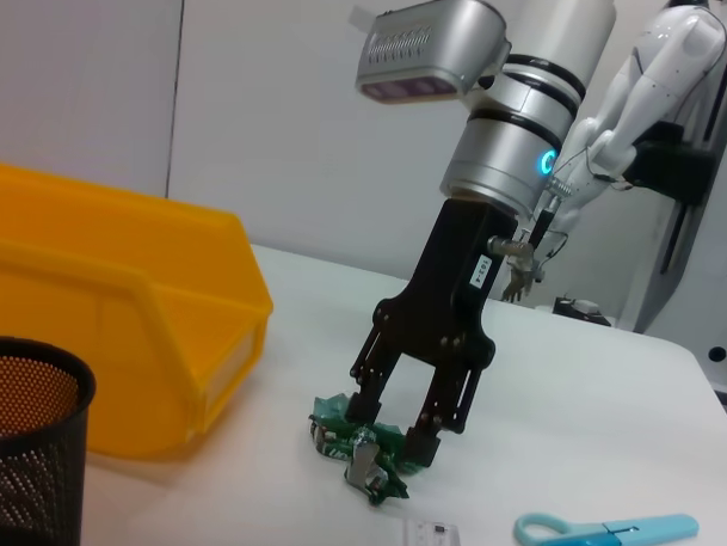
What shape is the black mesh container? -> Cylindrical
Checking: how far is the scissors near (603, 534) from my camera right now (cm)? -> 41.9 centimetres.
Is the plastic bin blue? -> No, it's yellow-orange.
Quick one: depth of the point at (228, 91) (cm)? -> 80.0 centimetres.
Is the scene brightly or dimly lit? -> Brightly lit
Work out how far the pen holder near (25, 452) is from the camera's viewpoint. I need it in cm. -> 25.3 centimetres.
